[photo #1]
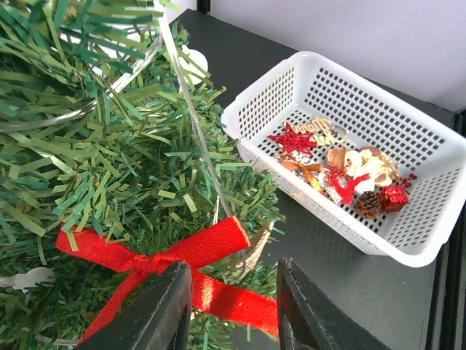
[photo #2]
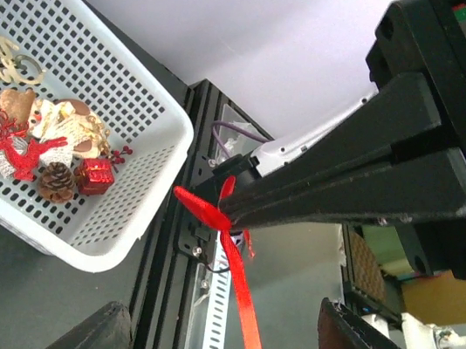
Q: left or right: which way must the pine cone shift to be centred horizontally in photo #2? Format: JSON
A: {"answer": "right"}
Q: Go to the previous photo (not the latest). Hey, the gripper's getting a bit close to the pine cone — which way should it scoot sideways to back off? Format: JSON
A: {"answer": "left"}
